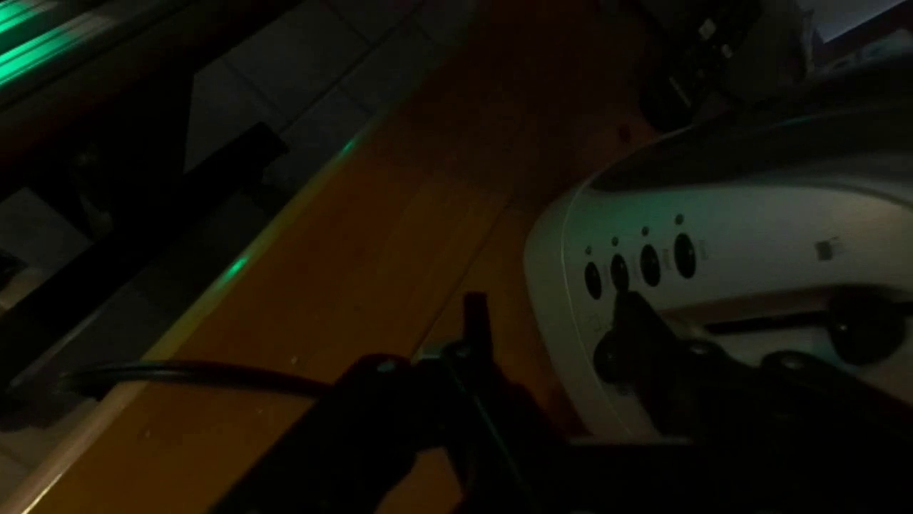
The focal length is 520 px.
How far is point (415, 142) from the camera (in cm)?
27.4
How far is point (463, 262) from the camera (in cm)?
27.3
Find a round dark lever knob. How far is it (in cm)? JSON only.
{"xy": [866, 323], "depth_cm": 15.6}
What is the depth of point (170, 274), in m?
0.88
